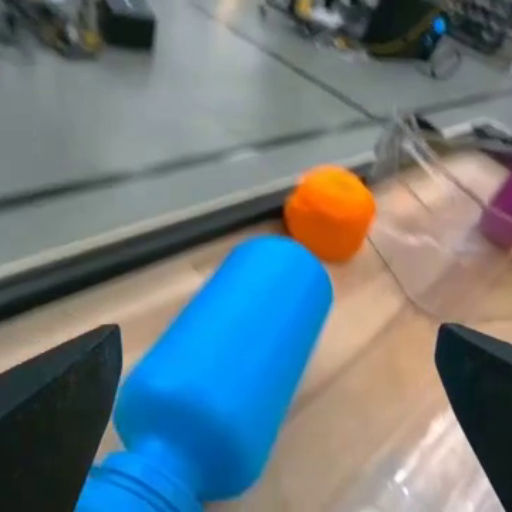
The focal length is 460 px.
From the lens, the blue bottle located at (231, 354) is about 20.1 cm away.
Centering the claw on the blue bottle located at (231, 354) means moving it 1.5 cm left and 5.2 cm down.
